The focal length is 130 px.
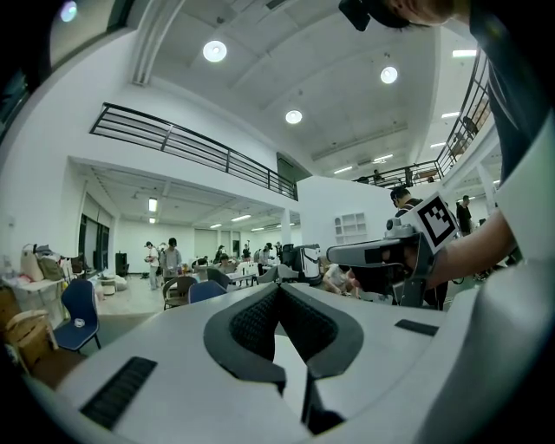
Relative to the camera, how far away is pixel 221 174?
309.7 centimetres

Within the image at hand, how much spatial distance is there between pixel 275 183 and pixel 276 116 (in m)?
3.343

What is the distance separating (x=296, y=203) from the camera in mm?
5816

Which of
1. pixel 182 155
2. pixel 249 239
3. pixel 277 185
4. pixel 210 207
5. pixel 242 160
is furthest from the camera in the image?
pixel 249 239

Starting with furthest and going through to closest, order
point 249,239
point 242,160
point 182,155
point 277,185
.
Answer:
1. point 249,239
2. point 277,185
3. point 242,160
4. point 182,155

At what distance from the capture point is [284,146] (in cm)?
578.2

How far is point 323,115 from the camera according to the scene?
17.120ft

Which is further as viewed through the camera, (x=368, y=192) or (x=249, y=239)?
(x=249, y=239)

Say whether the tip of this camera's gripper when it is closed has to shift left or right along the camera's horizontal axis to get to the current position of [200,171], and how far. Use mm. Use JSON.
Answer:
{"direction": "left", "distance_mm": 1836}

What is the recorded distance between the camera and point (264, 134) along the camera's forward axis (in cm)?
478.5

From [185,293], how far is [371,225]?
547.8 cm

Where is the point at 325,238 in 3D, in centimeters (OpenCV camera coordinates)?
(179.5, 75.3, 488.3)

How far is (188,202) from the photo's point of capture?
3.956m

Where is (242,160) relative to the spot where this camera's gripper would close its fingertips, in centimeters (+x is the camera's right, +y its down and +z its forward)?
(-124.2, -201.5, 394.1)

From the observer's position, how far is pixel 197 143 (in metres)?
2.779

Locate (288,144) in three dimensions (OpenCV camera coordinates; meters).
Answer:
(0.453, -3.838, 6.106)

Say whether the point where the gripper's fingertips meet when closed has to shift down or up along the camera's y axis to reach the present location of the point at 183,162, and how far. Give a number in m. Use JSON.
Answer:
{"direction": "up", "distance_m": 1.302}

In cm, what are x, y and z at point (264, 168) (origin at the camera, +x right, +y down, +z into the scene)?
(-58.4, -194.2, 475.9)

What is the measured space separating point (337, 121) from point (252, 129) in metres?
4.491

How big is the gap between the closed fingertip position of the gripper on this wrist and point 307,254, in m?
4.085

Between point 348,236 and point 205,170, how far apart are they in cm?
490.5

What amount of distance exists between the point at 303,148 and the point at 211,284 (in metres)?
8.332

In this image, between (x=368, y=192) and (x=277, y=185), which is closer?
(x=368, y=192)

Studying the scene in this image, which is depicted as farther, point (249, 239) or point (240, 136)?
point (249, 239)

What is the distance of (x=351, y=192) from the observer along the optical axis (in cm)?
459.4

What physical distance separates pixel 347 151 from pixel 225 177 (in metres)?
8.138

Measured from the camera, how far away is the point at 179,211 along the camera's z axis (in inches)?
187.71
